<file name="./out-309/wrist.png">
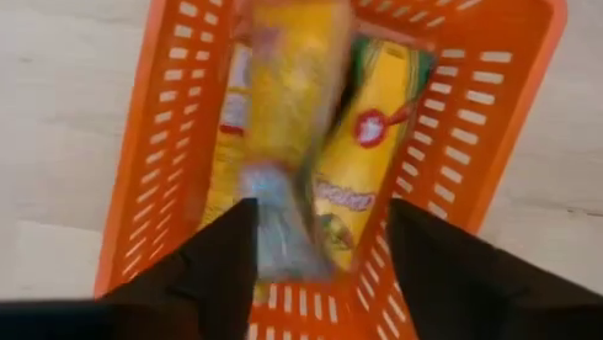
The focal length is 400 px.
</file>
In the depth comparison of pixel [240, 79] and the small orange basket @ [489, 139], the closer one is the small orange basket @ [489, 139].
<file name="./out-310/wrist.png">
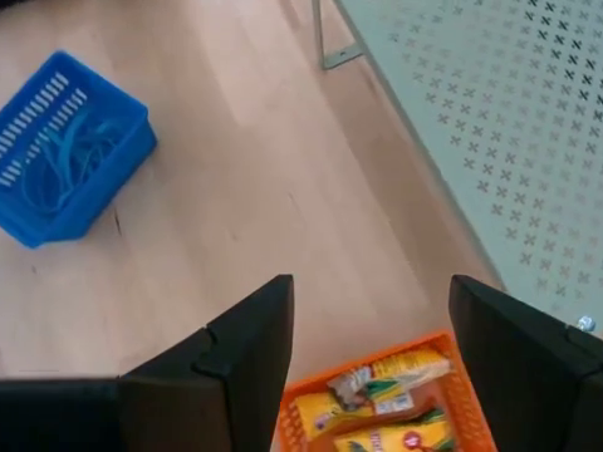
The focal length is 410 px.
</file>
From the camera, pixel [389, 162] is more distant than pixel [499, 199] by 169 mm.
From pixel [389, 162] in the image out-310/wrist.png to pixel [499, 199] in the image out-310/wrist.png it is 177 mm.
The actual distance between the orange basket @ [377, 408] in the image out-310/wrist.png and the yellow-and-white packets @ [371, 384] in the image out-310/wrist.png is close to 27 mm.
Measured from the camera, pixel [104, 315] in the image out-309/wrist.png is 35 mm away.
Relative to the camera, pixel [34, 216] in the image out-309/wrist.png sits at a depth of 176 mm.
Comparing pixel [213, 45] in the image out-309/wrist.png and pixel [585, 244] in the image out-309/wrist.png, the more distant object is pixel [585, 244] in the image out-309/wrist.png.
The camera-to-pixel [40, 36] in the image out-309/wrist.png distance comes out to 155 mm.
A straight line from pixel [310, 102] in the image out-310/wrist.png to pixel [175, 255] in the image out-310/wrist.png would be 203 mm long.
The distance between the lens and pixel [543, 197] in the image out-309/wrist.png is 190 mm.
